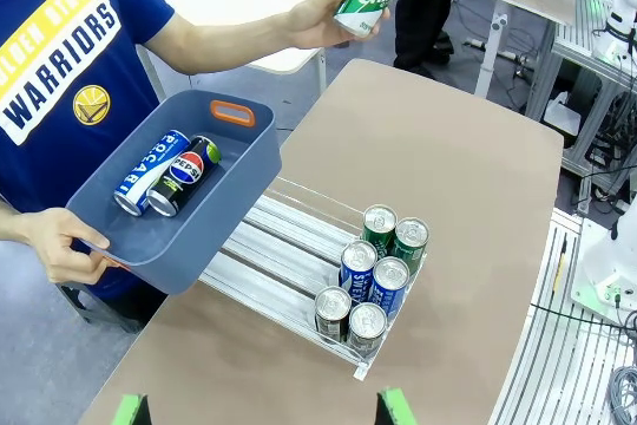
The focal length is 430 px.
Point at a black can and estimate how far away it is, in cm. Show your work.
Position in the image: (188, 170)
Edge pixels: (156, 211), (213, 142)
Size in pixels = sqrt((213 - 156)^2 + (211 - 142)^2) = 89 px
Actual size ≈ 12.4 cm
Depth = focal length * actual size / size in pixels = 430 * 12.4 / 89 = 59.9 cm
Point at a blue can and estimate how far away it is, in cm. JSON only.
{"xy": [130, 194], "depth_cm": 55.7}
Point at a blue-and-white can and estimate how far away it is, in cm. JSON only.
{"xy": [389, 273], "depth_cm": 57.6}
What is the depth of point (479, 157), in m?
0.82
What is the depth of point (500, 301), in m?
0.67
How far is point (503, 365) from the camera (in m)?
0.62
